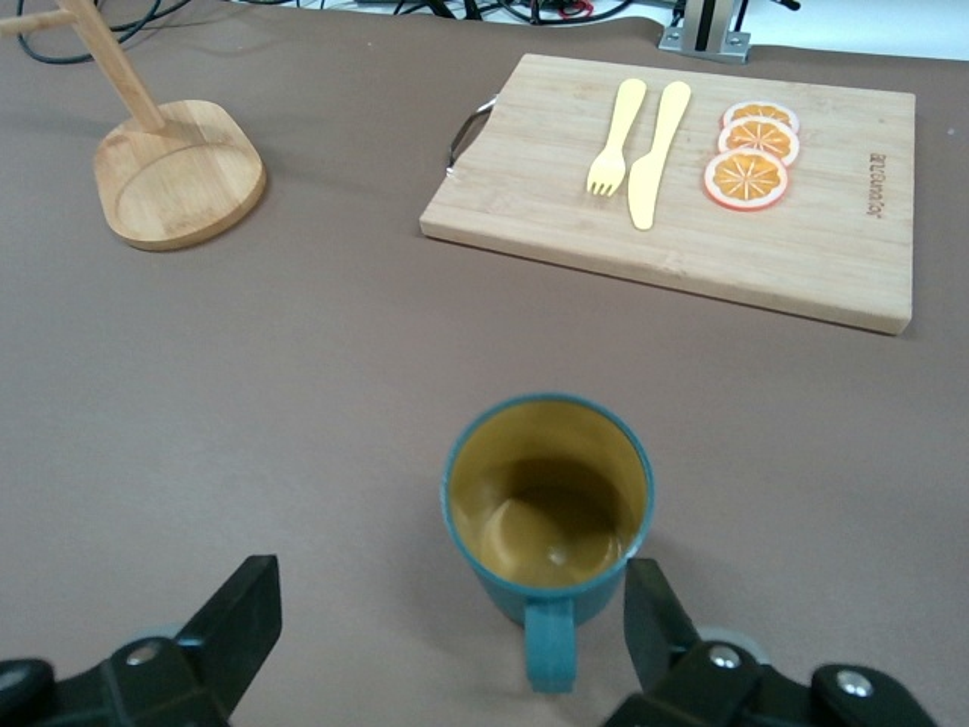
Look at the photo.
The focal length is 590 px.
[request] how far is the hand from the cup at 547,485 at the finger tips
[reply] 166 mm in a straight line.
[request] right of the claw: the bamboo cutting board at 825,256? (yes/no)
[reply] Yes
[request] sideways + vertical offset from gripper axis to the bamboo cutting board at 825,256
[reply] It's 229 mm right and 117 mm up in the gripper's frame.
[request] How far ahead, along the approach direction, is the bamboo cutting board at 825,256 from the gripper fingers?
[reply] 226 mm along the approach axis.
